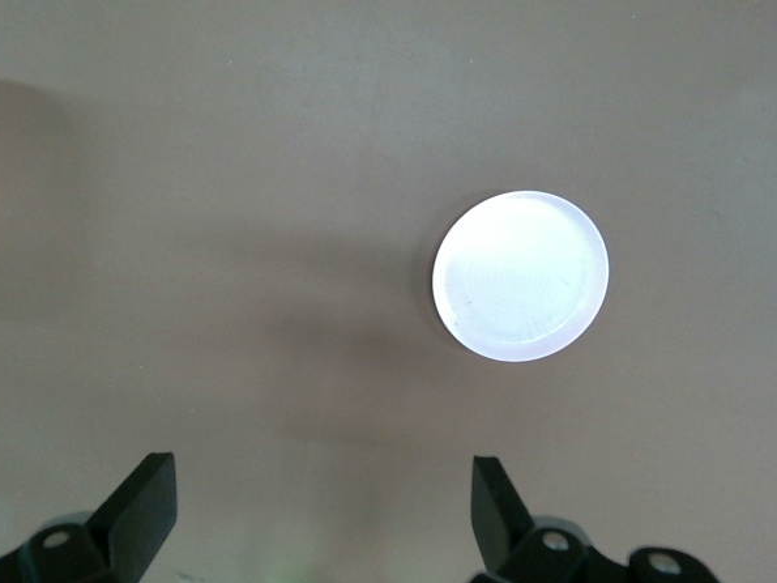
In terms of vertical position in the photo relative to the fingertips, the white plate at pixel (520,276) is further up.
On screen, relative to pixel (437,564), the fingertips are higher.
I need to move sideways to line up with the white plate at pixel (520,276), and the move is 19 cm right.
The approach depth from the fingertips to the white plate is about 39 cm.
